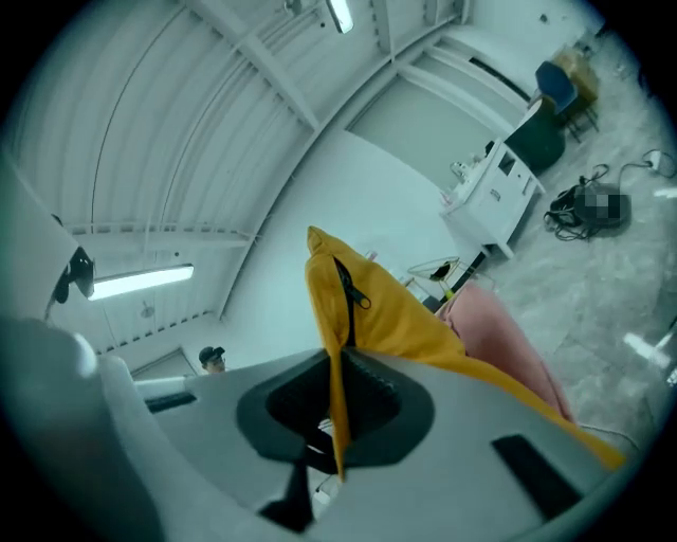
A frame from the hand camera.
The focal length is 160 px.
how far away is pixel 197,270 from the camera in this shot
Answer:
1.87m.
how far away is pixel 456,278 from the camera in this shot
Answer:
1.63m.
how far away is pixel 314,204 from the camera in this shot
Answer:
2.03m.
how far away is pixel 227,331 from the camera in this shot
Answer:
2.67m.
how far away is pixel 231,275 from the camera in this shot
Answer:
2.40m.
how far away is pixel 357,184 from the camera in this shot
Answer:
1.85m.
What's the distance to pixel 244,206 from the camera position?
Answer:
1.97m.
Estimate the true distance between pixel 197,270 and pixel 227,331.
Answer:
1.49m.
